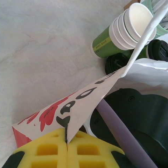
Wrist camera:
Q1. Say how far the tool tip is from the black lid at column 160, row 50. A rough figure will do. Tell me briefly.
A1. 0.40 m away.

